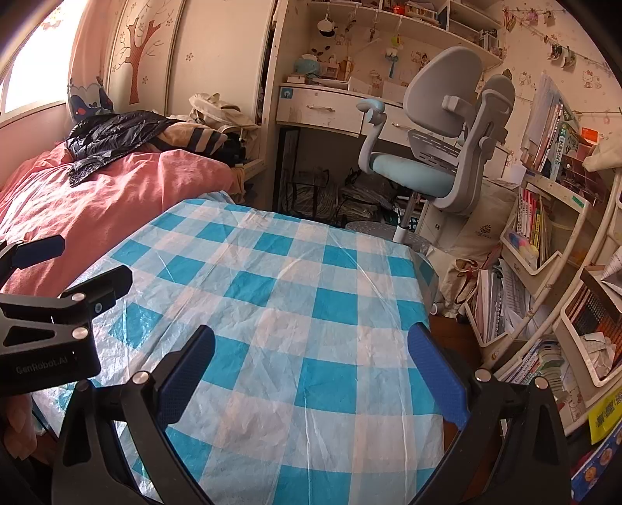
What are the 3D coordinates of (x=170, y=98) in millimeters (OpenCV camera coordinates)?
(-792, -915, 941)

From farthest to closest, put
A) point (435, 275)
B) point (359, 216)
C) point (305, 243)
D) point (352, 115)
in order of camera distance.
point (359, 216) → point (352, 115) → point (435, 275) → point (305, 243)

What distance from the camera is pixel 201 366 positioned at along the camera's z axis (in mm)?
92

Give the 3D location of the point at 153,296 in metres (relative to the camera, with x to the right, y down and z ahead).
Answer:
(-0.198, 0.045, 0.253)

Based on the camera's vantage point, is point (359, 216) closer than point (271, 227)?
No

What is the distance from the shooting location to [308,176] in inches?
59.39

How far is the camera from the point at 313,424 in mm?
167

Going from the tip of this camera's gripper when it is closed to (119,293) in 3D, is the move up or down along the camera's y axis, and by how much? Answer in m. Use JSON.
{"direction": "up", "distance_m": 0.018}

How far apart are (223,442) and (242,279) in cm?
21.0

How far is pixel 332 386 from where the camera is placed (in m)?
0.20

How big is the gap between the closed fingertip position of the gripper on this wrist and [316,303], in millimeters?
166

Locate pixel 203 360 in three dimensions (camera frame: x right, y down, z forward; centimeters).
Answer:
(-4.9, 4.6, 9.5)

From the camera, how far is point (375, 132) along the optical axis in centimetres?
64.2

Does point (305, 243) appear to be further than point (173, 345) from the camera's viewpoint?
Yes

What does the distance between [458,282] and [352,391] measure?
2.761 ft

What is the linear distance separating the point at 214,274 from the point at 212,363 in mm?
141

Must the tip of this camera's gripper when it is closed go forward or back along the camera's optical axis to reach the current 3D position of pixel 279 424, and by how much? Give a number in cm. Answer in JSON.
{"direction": "forward", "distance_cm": 3.4}

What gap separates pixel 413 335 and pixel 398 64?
1722mm

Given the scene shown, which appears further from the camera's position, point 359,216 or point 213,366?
point 359,216

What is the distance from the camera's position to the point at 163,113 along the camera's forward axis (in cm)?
96.4

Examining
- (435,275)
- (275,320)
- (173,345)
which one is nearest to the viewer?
(173,345)

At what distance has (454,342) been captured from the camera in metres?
0.81

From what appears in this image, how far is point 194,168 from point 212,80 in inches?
29.64

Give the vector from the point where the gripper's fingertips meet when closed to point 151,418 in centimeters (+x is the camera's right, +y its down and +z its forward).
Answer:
(-4.7, 0.9, -8.3)

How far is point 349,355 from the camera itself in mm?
234

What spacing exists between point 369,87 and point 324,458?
1418mm

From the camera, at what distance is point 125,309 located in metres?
0.22
